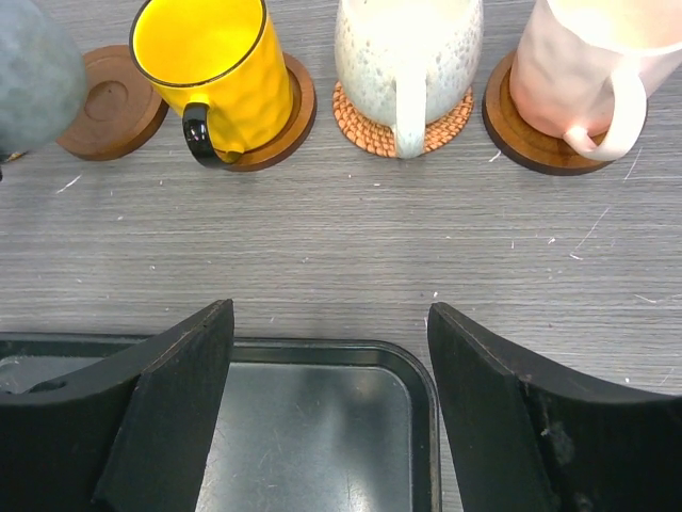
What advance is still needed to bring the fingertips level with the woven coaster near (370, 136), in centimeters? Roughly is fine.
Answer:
19 cm
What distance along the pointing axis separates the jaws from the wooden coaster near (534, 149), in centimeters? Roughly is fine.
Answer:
16 cm
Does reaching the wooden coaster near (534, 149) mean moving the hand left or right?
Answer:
Right
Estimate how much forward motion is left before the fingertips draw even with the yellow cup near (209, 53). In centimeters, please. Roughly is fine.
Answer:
24 cm
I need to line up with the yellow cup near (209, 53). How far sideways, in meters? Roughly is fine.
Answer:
0.09 m to the left
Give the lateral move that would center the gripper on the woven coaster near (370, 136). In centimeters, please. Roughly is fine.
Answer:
3 cm to the right
